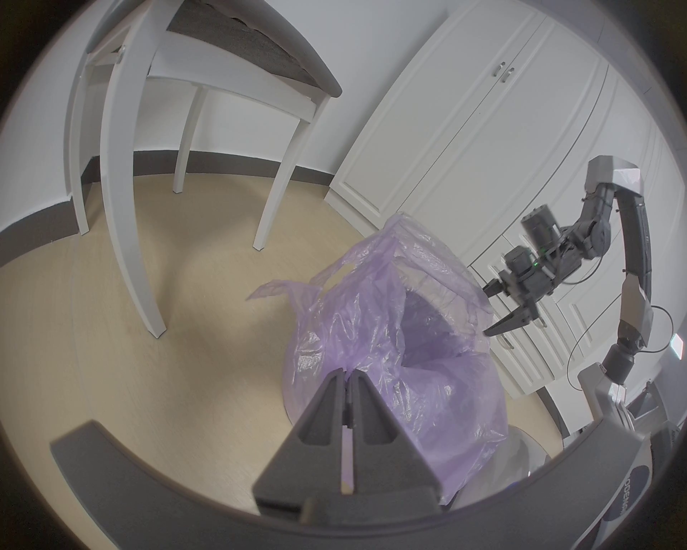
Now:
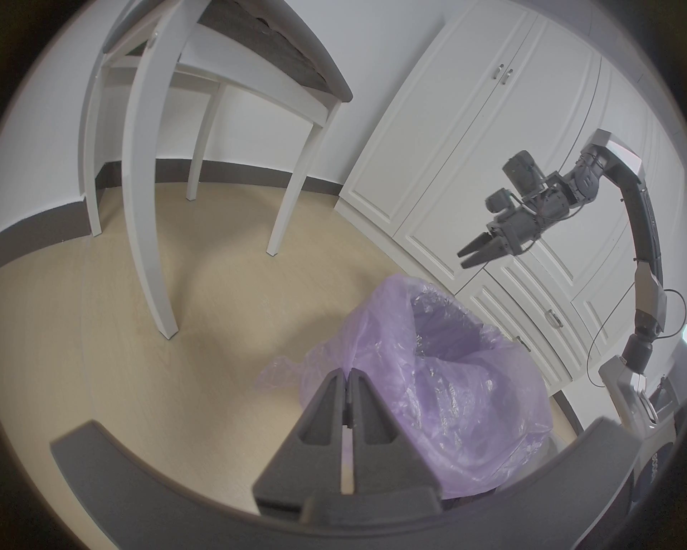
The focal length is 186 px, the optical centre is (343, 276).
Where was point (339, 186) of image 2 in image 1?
[330, 176]
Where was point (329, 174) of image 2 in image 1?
[319, 164]
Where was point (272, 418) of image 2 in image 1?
[257, 412]
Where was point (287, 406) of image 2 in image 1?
[271, 401]
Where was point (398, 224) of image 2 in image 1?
[388, 218]
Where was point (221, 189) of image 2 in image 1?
[209, 181]
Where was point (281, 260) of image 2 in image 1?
[267, 254]
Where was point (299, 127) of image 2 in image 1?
[286, 120]
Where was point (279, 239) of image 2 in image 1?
[265, 234]
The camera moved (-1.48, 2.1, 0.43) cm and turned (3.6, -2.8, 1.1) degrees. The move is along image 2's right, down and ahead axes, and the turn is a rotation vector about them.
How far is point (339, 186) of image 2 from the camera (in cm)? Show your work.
Same point in image 1: (330, 176)
Lens distortion: too large to triangulate
Depth by eye: about 124.9 cm
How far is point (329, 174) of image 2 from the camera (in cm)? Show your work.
Same point in image 1: (319, 164)
Lens distortion: too large to triangulate
Depth by eye: about 109.8 cm
